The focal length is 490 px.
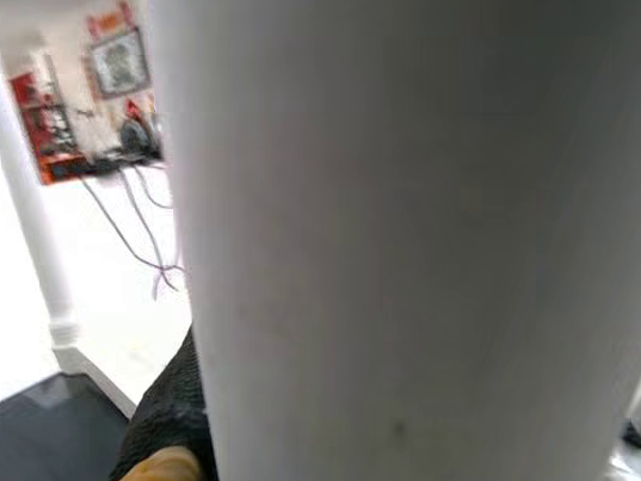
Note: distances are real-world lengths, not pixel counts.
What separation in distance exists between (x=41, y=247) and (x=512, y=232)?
20.16 inches

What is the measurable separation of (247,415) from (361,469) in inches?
0.63

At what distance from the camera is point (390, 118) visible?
0.044 m

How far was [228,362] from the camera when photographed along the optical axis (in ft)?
0.204

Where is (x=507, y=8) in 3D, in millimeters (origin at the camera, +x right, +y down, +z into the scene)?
(16, -19, 40)

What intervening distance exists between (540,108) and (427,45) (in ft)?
0.037

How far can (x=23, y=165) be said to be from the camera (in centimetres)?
46.3

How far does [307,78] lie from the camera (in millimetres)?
44

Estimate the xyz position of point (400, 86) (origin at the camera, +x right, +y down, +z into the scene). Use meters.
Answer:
(0.007, -0.014, 0.043)

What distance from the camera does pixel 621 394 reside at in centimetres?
6.0

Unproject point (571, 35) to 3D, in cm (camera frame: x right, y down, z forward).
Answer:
(2.1, -1.7, 4.1)

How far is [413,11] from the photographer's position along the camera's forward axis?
0.041 meters

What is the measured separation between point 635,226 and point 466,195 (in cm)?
1.7

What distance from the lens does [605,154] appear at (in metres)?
0.044

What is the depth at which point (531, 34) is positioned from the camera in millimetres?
41

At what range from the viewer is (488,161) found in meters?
0.044
